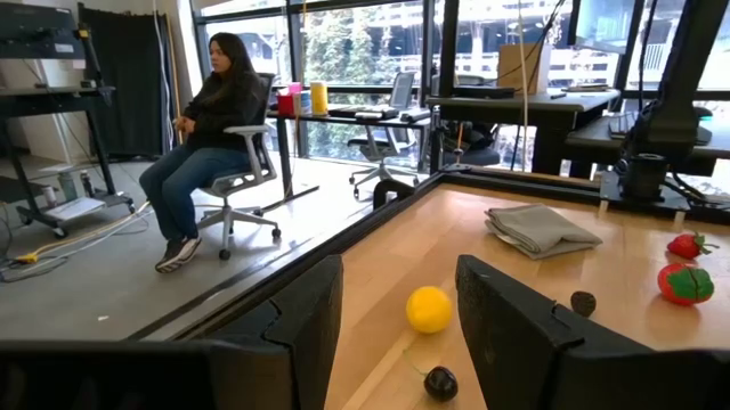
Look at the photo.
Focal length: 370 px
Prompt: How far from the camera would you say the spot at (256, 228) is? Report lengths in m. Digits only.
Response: 2.57

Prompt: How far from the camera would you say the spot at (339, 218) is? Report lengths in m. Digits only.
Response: 2.71

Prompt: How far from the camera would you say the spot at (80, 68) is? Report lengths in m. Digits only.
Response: 2.45

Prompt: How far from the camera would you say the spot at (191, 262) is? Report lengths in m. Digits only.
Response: 2.14

